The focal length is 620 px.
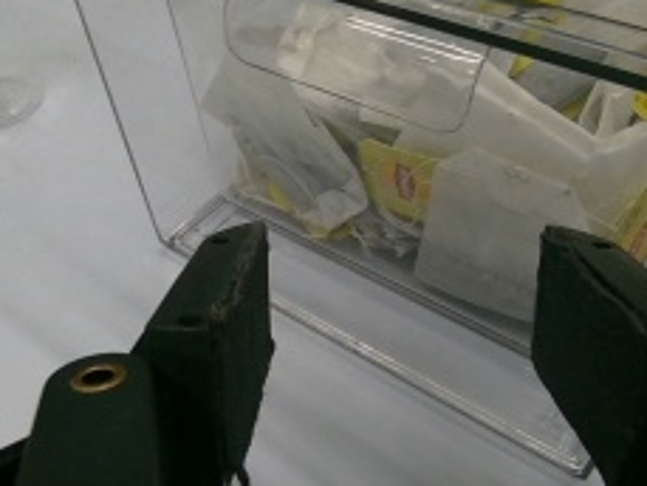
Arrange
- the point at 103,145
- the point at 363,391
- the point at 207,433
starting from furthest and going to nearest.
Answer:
the point at 103,145 → the point at 363,391 → the point at 207,433

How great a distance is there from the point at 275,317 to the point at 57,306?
74mm

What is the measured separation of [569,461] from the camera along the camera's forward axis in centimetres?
15.6

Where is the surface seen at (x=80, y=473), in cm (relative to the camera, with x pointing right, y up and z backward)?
(-2.1, -2.0, -5.4)

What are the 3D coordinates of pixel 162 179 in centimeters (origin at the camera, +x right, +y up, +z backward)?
(-5.1, 2.0, -19.7)

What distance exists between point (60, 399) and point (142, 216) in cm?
17.9

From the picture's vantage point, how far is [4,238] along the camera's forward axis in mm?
233

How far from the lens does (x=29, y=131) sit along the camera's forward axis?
28.0 centimetres

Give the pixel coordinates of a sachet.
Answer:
[476,216]

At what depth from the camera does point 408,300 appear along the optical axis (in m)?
0.198

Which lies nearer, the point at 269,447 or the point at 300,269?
the point at 269,447

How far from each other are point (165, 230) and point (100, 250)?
3.0 centimetres

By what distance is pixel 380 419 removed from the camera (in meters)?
0.172

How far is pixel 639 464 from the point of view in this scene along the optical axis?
6.7 centimetres

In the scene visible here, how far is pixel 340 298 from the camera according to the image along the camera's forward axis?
0.202m

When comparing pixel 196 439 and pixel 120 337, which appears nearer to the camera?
pixel 196 439

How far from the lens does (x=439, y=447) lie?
0.164m

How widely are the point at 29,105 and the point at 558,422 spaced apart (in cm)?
25.9
